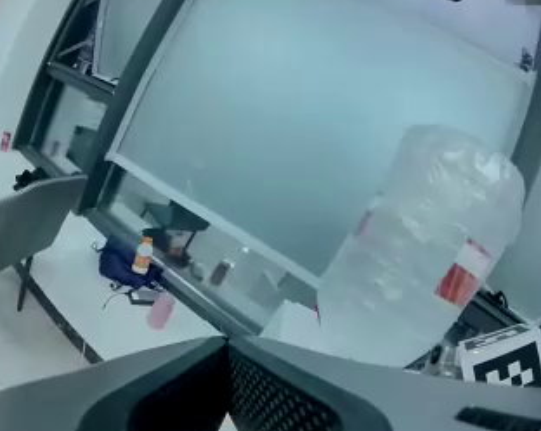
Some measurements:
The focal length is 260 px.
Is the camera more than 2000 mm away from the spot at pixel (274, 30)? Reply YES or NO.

NO.

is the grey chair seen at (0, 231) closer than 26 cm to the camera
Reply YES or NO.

NO.

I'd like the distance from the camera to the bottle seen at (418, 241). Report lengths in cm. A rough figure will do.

40 cm.

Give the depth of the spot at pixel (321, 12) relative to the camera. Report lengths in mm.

991 mm.

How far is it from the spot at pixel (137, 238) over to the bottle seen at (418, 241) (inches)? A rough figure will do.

54 in.

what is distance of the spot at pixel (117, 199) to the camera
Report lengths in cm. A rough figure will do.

141 cm.

